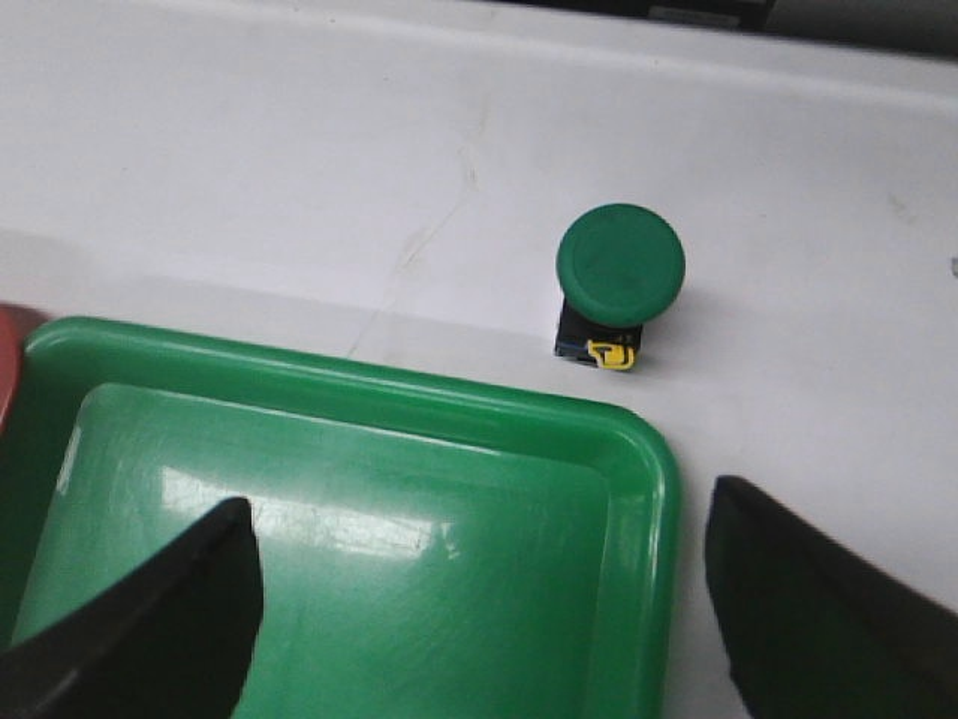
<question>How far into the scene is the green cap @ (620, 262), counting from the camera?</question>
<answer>23 cm.</answer>
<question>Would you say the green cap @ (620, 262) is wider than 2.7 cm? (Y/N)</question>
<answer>Y.</answer>
